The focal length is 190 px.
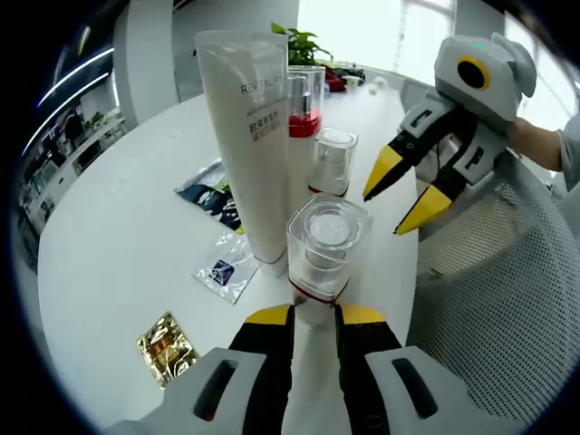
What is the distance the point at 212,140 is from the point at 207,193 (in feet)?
0.676

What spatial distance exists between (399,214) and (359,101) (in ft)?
2.148

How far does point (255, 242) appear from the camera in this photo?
0.132 metres

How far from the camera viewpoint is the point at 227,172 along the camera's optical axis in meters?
0.084

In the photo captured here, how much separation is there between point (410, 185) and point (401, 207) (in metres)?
0.069

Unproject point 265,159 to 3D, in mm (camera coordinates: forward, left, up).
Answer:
(89, 21, 32)

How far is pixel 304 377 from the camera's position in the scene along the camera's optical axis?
0.119 metres

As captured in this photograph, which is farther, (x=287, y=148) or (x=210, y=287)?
(x=210, y=287)

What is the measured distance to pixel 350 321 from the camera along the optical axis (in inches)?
3.28

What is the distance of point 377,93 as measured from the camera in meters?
0.902

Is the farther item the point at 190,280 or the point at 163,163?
the point at 163,163

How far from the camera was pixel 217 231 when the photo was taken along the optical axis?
8.21 inches

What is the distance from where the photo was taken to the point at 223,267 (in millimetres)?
179

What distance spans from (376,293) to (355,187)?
0.159 metres

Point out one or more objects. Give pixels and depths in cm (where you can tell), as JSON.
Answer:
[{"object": "tall matte white tube", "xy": [246, 135], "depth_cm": 7.2}, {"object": "short clear-capped jar", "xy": [332, 161]}, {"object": "small clear-capped bottle", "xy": [325, 240]}, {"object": "counter", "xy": [128, 245]}]

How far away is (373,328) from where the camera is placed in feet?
0.246

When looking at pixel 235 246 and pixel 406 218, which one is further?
pixel 235 246

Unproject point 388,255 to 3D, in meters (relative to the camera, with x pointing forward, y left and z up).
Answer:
(0.201, -0.089, -0.036)
